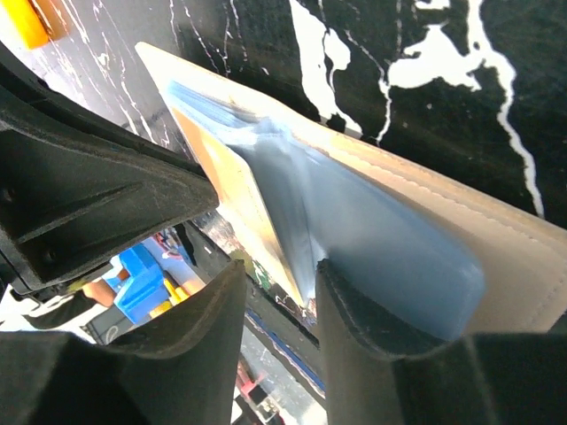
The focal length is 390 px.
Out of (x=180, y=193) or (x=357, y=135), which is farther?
(x=180, y=193)

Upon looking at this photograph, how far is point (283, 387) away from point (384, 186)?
1.453 feet

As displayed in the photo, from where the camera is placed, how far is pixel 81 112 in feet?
0.518

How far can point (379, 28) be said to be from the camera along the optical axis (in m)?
0.075

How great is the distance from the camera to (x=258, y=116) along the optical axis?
0.386ft

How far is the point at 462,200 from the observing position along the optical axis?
8.0 centimetres

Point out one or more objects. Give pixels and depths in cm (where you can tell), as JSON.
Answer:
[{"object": "tan-gold card", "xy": [240, 199]}, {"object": "pale blue card", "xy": [386, 239], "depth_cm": 10.6}]

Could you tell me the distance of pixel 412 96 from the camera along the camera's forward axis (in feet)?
0.256

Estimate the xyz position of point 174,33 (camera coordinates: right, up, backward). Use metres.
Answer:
(-0.040, 0.066, -0.141)

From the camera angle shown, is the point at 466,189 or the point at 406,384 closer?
the point at 406,384

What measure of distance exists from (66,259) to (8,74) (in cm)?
7.3

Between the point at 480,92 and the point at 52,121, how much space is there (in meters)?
0.136

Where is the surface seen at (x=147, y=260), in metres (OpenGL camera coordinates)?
(-0.286, -0.101, -0.806)

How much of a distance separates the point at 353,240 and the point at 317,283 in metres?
0.026

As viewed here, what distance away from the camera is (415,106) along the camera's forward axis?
79 millimetres

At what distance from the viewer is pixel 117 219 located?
16.3 centimetres

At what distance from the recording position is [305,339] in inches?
10.68

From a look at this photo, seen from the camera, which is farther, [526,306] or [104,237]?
[104,237]
